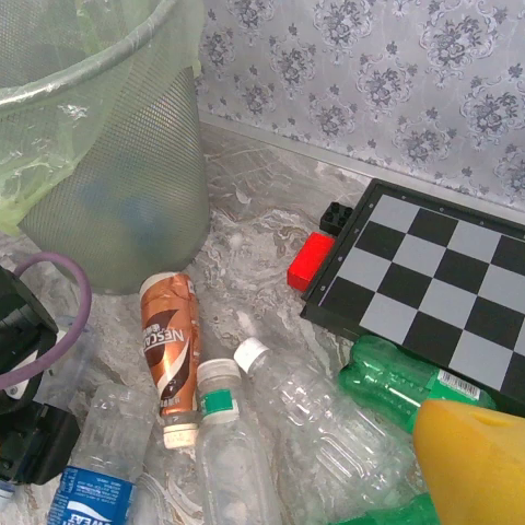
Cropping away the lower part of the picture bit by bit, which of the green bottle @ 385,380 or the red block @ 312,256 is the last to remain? The red block
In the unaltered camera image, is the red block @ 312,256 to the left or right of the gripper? Right
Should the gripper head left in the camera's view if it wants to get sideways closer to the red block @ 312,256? No
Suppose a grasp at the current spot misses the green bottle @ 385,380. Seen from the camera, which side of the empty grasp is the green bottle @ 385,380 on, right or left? Right
